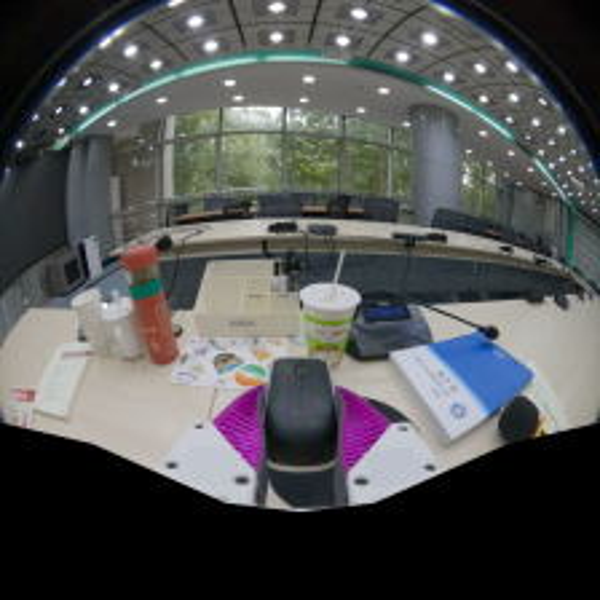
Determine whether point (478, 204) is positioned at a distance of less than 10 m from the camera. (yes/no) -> yes
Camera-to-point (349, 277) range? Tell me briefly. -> Looks like 1.7 m.
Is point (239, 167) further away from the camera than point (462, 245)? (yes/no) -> yes
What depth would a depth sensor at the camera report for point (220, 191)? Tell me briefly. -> About 4.5 m from the camera.
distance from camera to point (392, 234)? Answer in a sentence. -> Its depth is about 1.5 m.
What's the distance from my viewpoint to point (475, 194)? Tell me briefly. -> 4.8 m.
